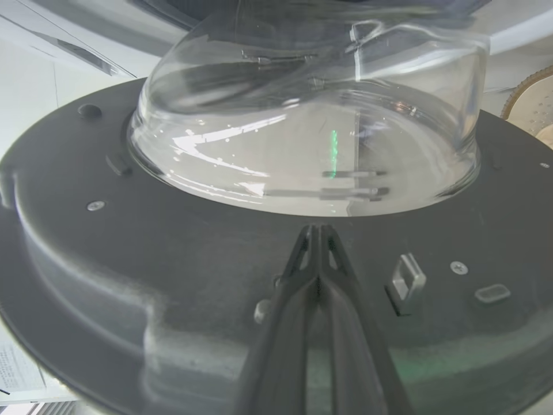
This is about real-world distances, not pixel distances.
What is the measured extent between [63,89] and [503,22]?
2.930 ft

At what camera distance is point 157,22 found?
31.4cm

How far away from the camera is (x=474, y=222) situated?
151 millimetres

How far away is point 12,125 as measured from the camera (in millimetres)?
801

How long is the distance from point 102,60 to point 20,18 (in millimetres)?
110

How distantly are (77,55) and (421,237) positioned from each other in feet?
1.49

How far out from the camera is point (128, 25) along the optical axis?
0.33 m

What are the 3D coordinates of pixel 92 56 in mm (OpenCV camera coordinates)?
(-231, -190, 386)

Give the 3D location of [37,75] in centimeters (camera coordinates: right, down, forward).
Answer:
(-57.0, -31.6, 73.5)

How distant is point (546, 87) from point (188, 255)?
0.44 metres

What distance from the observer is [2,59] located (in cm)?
71.6

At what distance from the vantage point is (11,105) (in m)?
0.77

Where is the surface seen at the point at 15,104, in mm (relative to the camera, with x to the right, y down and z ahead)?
(-655, -259, 771)

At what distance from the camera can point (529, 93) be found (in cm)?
33.5

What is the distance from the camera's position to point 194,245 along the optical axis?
0.14m

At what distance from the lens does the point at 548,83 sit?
0.31m
